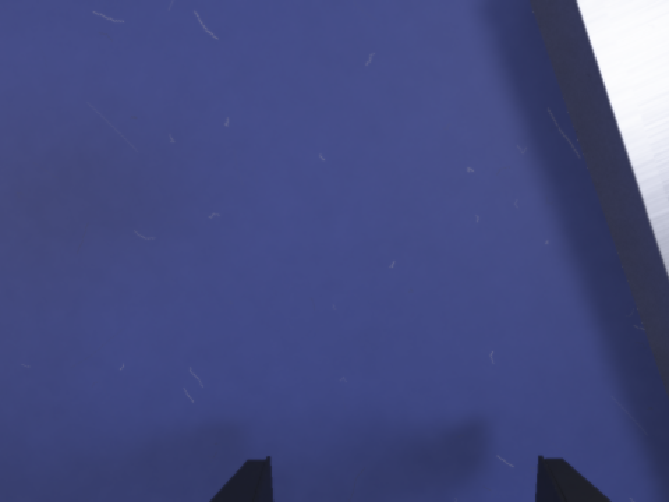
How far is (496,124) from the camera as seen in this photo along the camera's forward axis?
13.2cm

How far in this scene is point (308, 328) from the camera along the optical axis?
148 mm

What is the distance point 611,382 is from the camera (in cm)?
14.6

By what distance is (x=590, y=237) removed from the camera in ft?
0.450

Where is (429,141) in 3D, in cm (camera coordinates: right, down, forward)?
(2.4, -2.7, 13.4)

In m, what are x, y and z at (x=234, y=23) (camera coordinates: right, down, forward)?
(-0.024, -0.054, 0.131)

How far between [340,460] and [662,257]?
10.1cm

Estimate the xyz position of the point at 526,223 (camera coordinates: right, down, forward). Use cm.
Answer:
(4.9, -0.7, 13.7)

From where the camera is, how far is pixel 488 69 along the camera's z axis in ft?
0.425

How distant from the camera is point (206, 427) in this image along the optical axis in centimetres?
15.7

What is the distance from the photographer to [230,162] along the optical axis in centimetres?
13.9

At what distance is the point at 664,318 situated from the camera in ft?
0.410

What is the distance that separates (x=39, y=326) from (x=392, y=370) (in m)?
0.097

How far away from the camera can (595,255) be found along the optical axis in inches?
5.43
